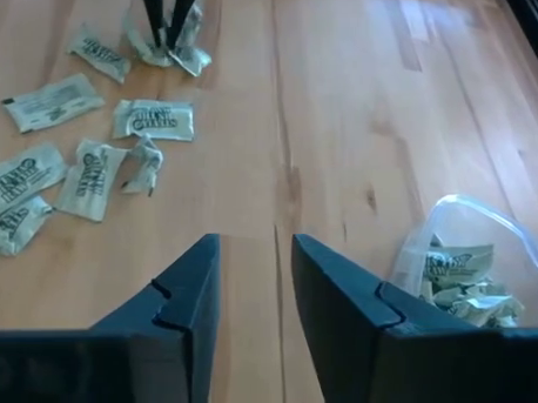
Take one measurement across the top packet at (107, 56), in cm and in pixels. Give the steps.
Real size ≈ 5.3 cm
Edges: (75, 37), (130, 70)
Size in the image = √((130 - 75)² + (70 - 37)²) = 64 px
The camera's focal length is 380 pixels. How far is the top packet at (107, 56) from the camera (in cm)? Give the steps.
Depth = focal length · real size / size in the image = 380 · 5.3 / 64 = 31.5 cm
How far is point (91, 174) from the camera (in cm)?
25.3
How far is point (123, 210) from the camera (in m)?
0.253
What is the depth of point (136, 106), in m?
0.290
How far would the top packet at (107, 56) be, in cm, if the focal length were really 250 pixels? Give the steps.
Depth = focal length · real size / size in the image = 250 · 5.3 / 64 = 20.7 cm
